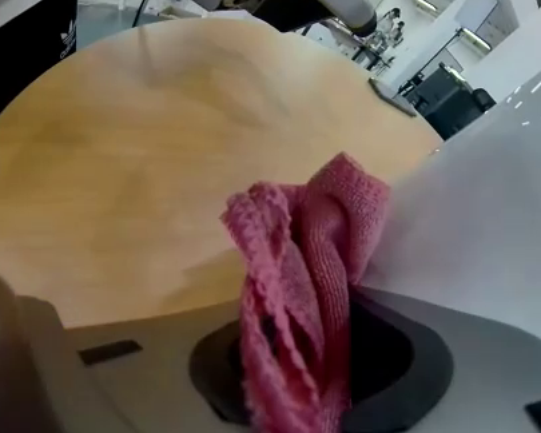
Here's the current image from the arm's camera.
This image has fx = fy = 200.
**Question:** I'd like to know which is nearer the camera: the cloth at pixel (x=298, y=297) or point (x=456, y=126).
**Answer:** cloth at pixel (x=298, y=297)

**Question:** depth of point (x=331, y=135)
In millimeters, please. A rough figure will do. Just the number.
**Answer:** 211

**Question:** Check whether the distance from the camera to point (x=295, y=246) exceeds 120 mm. Write 1 for yes and 0 for no.
**Answer:** 0

